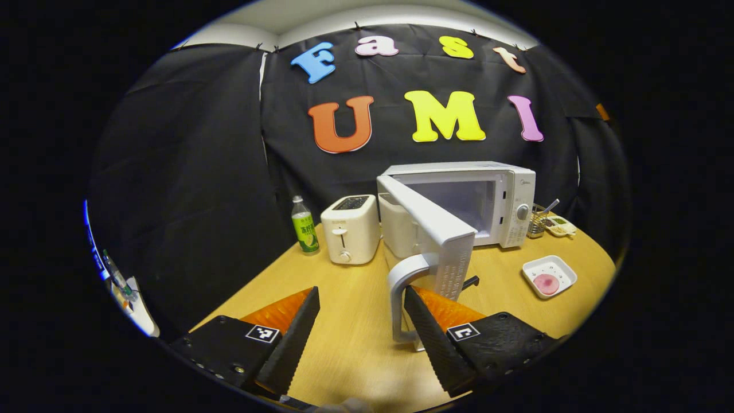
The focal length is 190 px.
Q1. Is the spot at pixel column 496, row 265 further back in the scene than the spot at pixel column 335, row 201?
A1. no

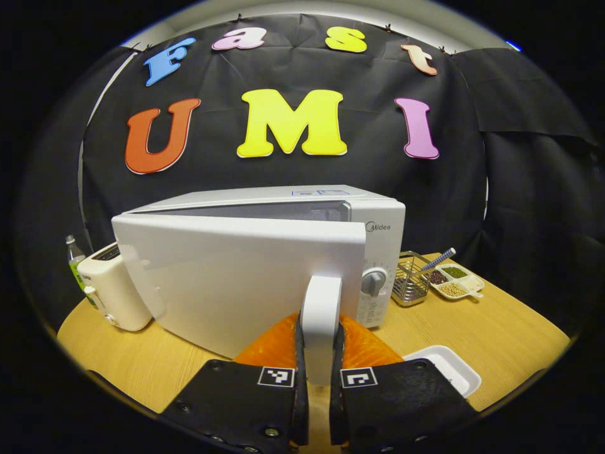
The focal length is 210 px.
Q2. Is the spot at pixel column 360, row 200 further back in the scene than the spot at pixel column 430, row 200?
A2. no

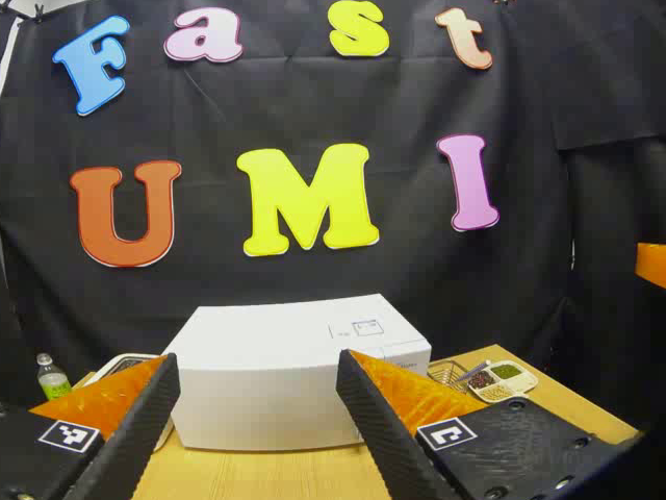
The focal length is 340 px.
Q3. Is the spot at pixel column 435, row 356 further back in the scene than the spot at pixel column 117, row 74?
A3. yes

